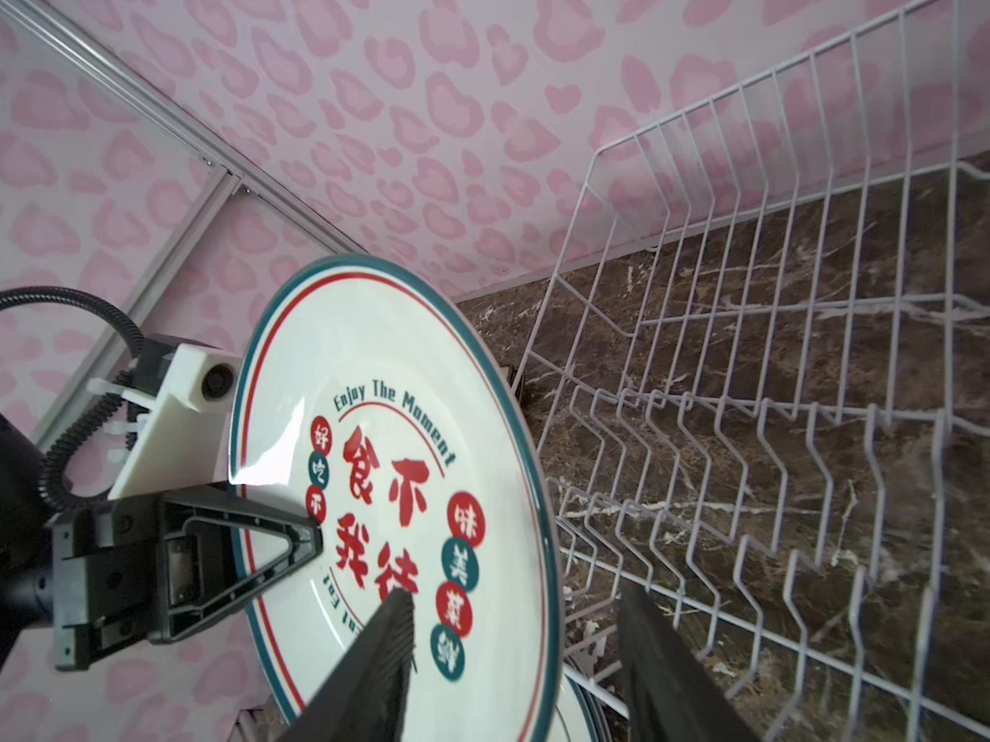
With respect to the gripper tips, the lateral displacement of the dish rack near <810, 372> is 24.0 centimeters to the right.
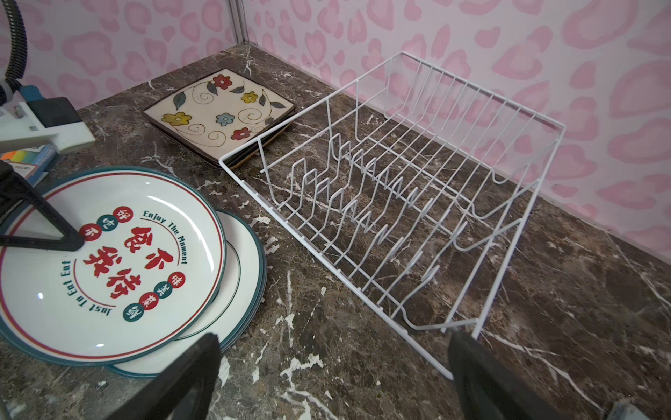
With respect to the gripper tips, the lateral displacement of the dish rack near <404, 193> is 13.8 centimeters to the right.
